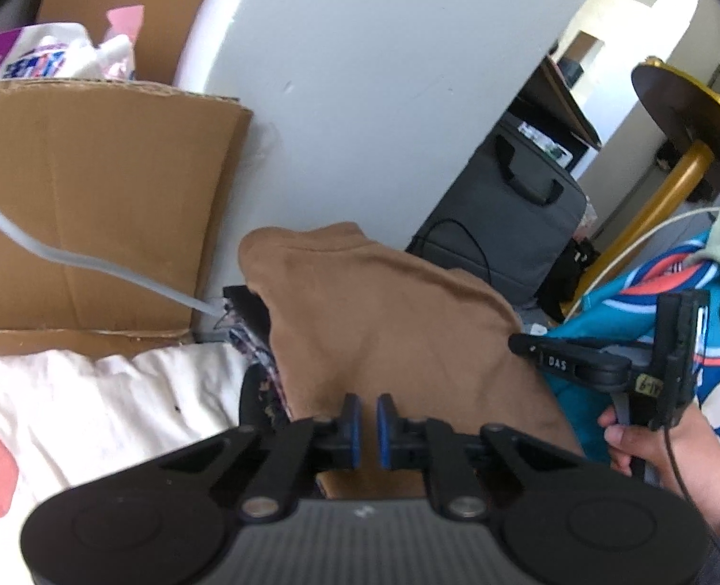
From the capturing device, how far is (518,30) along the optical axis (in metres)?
0.18

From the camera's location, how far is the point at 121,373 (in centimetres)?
19.3

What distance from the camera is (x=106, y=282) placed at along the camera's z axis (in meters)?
0.21

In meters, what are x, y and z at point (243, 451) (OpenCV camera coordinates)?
(-0.028, 0.037, 0.074)

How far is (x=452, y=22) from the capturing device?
172mm

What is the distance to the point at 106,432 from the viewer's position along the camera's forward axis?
0.536ft

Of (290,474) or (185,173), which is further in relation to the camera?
(185,173)

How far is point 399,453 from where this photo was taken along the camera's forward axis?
93mm

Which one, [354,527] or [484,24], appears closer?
[354,527]

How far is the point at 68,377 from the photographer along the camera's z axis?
0.17 m

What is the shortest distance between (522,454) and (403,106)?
8.45 inches

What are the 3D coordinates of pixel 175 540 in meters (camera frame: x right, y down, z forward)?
(-0.032, 0.041, 0.043)

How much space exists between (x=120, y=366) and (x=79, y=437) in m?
0.06

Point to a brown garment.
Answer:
(391, 327)

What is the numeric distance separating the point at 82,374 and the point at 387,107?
0.872ft

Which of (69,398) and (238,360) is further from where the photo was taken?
(238,360)

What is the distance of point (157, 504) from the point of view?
4.9 cm

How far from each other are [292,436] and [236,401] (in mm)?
174
